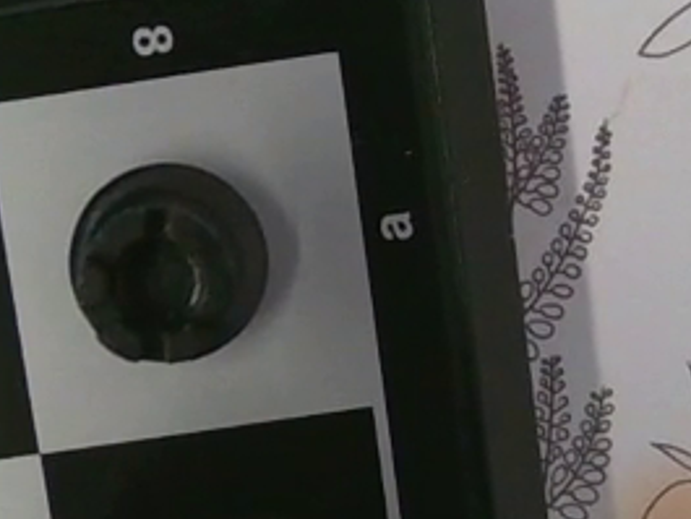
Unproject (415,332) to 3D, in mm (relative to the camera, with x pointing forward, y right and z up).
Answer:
(106, 6, -7)

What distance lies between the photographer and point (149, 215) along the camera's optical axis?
97 mm

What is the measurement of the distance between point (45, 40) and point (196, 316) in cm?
2.9

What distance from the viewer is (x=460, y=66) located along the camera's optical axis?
0.343 feet

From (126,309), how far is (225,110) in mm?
20

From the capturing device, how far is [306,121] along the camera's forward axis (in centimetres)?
10.3

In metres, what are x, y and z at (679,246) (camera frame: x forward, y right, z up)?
(0.126, 0.035, 0.001)

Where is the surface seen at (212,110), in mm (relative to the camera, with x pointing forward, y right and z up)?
(102, -12, 13)

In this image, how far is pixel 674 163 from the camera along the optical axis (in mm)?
125

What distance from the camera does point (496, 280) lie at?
107 mm

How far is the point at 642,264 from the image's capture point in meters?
0.126

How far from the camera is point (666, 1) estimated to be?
0.407 feet

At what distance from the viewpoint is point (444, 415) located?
10.7 cm

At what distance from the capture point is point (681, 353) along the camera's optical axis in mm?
127
